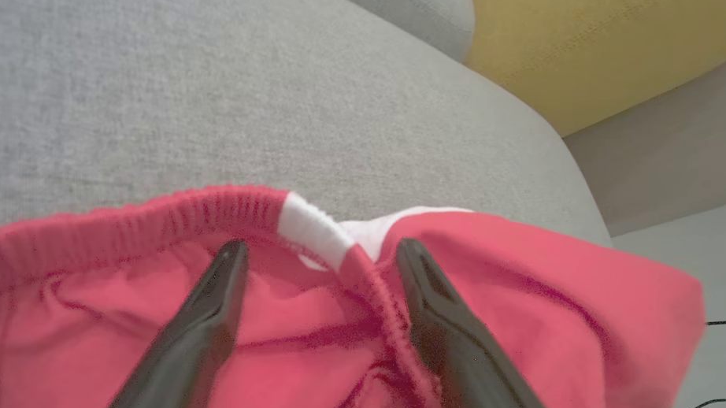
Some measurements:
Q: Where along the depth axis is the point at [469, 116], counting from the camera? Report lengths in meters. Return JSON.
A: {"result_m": 0.321}
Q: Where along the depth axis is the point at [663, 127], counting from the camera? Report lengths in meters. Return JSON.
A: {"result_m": 0.680}
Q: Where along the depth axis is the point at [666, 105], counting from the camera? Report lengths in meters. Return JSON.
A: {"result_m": 0.678}
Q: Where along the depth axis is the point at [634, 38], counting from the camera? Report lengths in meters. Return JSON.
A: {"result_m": 0.532}
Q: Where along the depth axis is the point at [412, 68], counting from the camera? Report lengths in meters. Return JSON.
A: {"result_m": 0.278}
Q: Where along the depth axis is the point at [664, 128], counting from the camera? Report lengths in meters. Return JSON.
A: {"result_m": 0.679}
